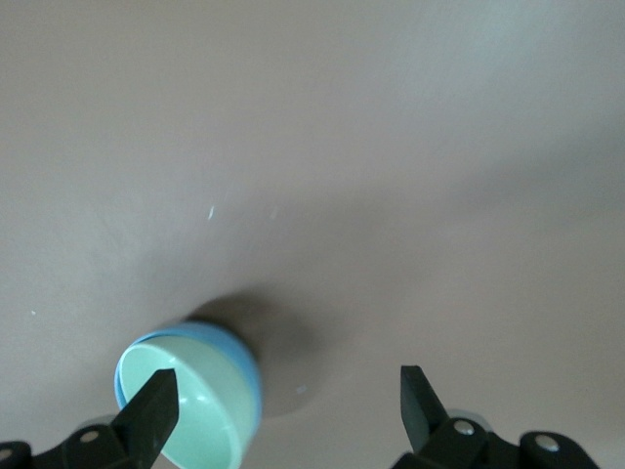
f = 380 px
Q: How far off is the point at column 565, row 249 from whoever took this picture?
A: approximately 296 millimetres
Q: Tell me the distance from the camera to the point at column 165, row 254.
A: approximately 357 millimetres
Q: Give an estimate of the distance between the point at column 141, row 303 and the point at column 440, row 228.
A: approximately 293 millimetres
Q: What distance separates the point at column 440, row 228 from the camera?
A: approximately 309 millimetres
